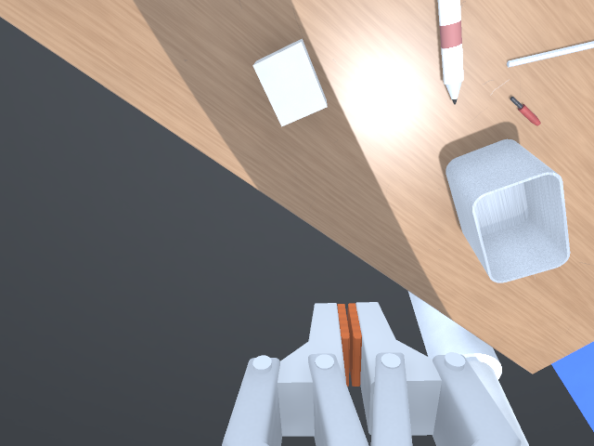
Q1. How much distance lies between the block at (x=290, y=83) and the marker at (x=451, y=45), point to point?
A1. ~13.3 cm

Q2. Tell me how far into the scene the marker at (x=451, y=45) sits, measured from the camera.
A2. ~30.1 cm

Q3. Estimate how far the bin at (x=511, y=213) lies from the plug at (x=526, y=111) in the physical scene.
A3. ~11.0 cm

